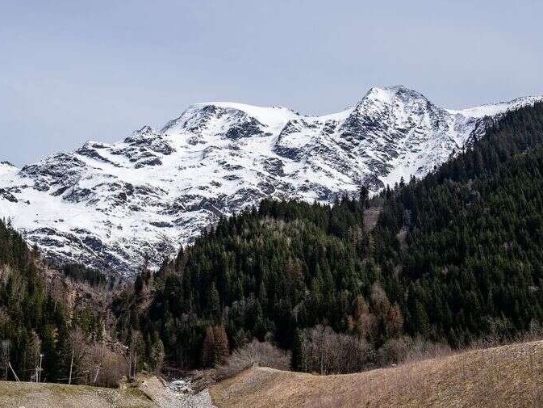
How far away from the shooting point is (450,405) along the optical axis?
92.3 ft

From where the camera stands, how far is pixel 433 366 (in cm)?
3863

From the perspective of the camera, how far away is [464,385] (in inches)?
1186

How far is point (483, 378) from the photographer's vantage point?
29.4 m

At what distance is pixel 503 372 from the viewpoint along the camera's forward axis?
28.7 m

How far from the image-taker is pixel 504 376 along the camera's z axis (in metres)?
28.0
